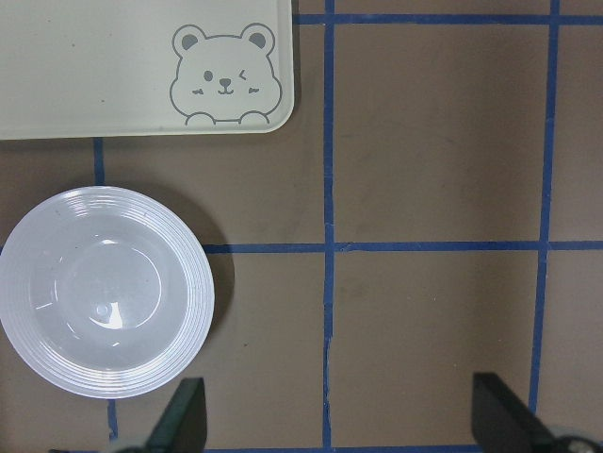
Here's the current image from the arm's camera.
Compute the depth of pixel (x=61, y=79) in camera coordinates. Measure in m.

0.449

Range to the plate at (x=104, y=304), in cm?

47.6

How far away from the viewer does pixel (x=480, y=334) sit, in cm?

49.6

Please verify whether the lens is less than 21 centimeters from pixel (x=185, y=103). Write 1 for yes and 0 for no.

0

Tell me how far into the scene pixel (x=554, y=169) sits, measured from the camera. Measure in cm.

47.3

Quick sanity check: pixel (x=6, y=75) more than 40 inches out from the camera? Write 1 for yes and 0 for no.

0

